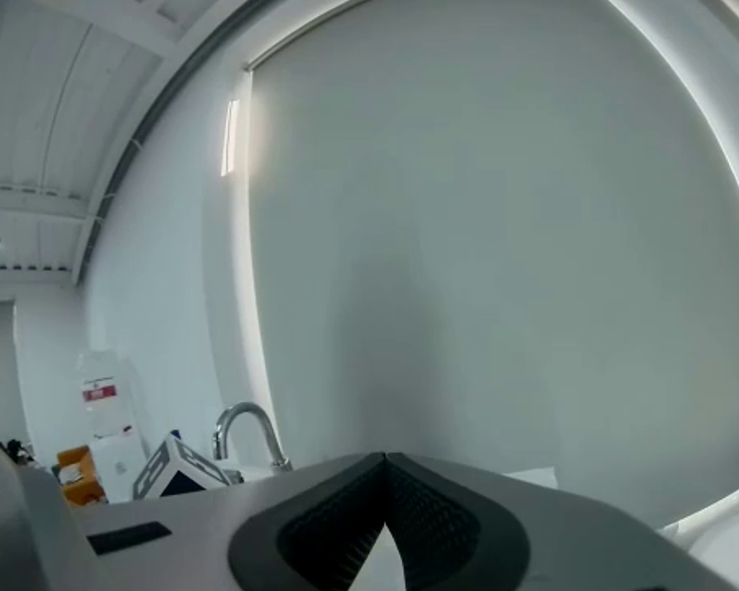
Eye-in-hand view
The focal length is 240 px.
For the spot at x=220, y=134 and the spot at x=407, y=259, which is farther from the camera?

The spot at x=220, y=134, by depth.

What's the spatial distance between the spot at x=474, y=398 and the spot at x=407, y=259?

It's about 339mm.

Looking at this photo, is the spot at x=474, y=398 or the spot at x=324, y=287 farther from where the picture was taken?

The spot at x=324, y=287 is deeper.

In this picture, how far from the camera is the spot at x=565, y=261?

Close to 413mm.

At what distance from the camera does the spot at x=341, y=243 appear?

About 631mm from the camera.

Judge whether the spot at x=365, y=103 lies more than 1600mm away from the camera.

no

